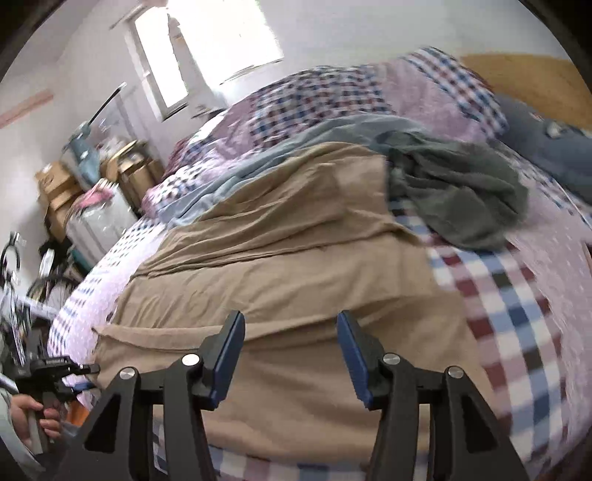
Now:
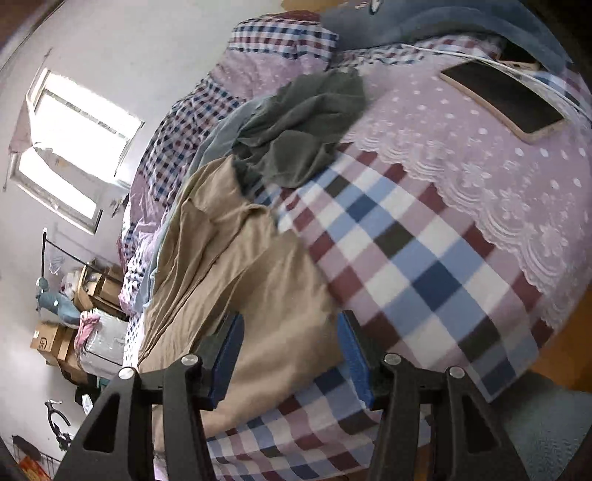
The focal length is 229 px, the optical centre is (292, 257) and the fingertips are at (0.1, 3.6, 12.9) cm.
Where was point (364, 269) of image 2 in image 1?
[511, 371]
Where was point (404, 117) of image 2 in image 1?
[557, 262]
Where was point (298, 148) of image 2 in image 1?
[474, 214]
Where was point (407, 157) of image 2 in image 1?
[554, 300]
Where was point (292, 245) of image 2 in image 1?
[460, 310]
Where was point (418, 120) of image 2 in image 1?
[565, 274]
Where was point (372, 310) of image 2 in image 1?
[506, 407]
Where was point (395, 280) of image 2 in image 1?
[526, 392]
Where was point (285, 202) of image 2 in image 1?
[436, 249]
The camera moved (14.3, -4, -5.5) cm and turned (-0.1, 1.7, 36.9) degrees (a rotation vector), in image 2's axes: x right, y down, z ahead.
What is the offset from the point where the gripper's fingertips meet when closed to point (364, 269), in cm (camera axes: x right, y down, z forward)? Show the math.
In image 1: (511, 371)
Lens distortion: too large to triangulate
Depth ≈ 16.2 cm
Right of the camera ≈ 5.3 cm
Down from the camera ≈ 0.9 cm
From the fingertips = (right, down, depth) - fingertips = (5.3, 0.9, 16.2) - (0.1, 3.6, 12.9) = (5.2, -2.7, 3.3) cm
Would closing now pinch that exact spot? no
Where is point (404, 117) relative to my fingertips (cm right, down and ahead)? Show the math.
In image 1: (557, 262)
Lens distortion: too large to triangulate
Depth ≈ 19.4 cm
Right of the camera ≈ 12.3 cm
Down from the camera ≈ -15.3 cm
From the fingertips = (right, down, depth) - fingertips = (12.3, -15.3, 19.4) - (0.1, 3.6, 12.9) = (12.2, -18.9, 6.5) cm
Would closing now pinch that exact spot? no
